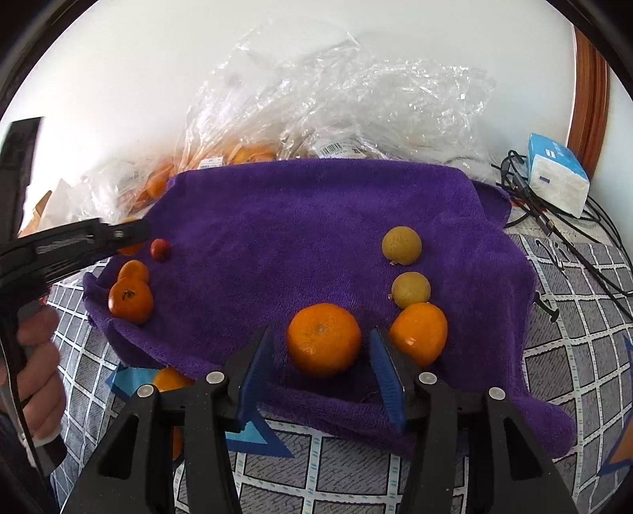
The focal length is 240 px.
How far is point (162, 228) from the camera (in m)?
0.229
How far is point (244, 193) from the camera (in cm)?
25.1
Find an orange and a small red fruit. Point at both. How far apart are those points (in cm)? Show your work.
Orange: at (324, 336), depth ≈ 11.5 cm
Small red fruit: at (161, 248), depth ≈ 20.4 cm
Gap in the image plane ≈ 16.8 cm
Depth gap = 20.4 - 11.5 = 8.9 cm
Distance = √(gap in the image plane² + depth gap²) = √(16.8² + 8.9²) = 19.0 cm
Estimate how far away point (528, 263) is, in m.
0.115
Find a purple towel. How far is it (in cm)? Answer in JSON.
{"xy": [271, 240], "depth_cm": 20.5}
